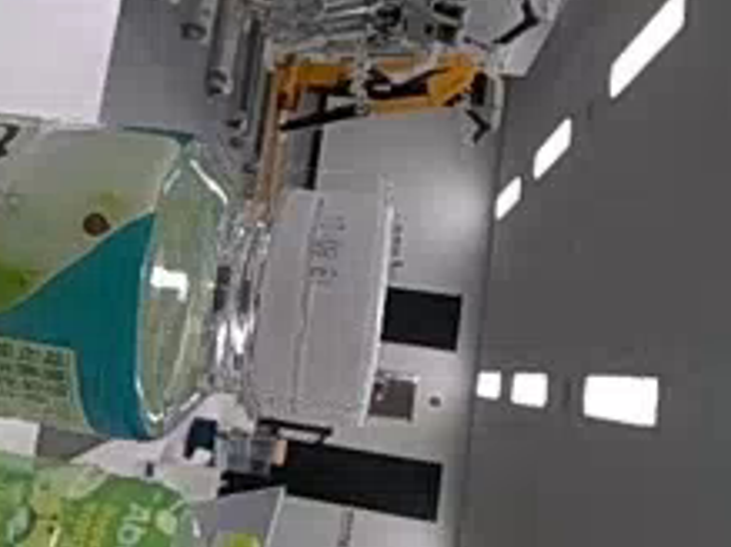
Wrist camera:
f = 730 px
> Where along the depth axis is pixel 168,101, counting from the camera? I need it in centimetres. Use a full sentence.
The camera sees pixel 168,101 at a depth of 335.1 centimetres.
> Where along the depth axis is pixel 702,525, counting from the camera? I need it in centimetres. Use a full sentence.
The camera sees pixel 702,525 at a depth of 380.4 centimetres.
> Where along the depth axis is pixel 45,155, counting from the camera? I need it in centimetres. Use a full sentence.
The camera sees pixel 45,155 at a depth of 12.9 centimetres.
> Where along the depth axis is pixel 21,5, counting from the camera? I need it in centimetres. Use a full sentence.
The camera sees pixel 21,5 at a depth of 33.7 centimetres.
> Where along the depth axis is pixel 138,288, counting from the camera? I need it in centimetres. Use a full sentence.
The camera sees pixel 138,288 at a depth of 12.2 centimetres.
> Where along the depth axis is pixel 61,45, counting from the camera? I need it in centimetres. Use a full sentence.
The camera sees pixel 61,45 at a depth of 38.7 centimetres.
